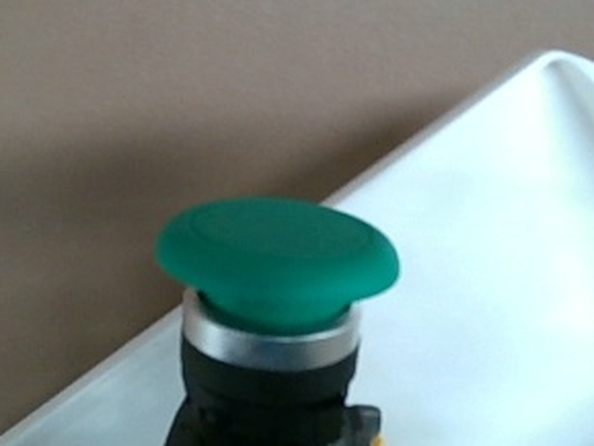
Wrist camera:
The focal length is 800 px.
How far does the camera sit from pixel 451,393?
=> It's 27.2 cm away.
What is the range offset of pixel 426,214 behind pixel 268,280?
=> I'd say 12.7 cm.
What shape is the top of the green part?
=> It is round and wide, like a mushroom cap.
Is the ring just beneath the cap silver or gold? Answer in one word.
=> Silver
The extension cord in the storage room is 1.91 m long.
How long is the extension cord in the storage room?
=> 1.91 m
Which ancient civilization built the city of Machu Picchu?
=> The Inca civilization built Machu Picchu.
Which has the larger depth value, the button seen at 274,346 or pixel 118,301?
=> pixel 118,301
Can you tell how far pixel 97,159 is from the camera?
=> 27.4 cm or so.
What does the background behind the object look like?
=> A white tray-like surface and a plain brown surface
